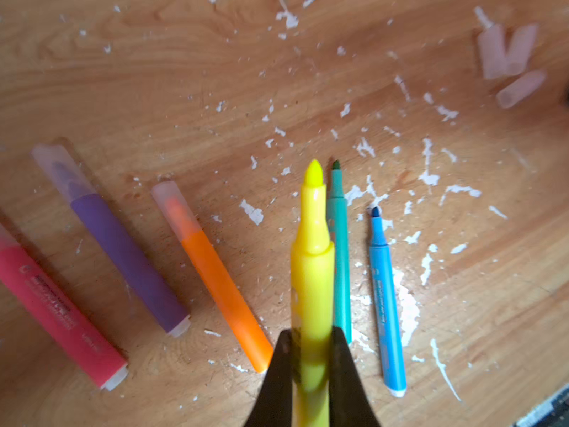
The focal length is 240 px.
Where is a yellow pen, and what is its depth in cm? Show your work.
Position in the image: (312, 386)
Edge pixels: (291, 292), (332, 294)
Size in pixels = sqrt((332 - 291)^2 + (294 - 292)^2) = 41 px
True size: about 1.2 cm
Depth = focal length * true size / size in pixels = 240 * 1.2 / 41 = 7.0 cm
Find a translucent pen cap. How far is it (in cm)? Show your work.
Position in the image: (56, 162)
Edge pixels: (42, 144), (81, 196)
Size in pixels = sqrt((81 - 42)^2 + (196 - 144)^2) = 65 px
True size: about 3.8 cm
Depth = focal length * true size / size in pixels = 240 * 3.8 / 65 = 14.0 cm
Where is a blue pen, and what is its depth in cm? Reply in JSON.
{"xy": [380, 257], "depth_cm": 16.9}
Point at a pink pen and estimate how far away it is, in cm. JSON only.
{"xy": [70, 330], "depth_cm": 13.8}
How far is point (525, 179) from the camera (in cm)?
20.7
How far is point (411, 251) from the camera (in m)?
0.186
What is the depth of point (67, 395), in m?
0.145
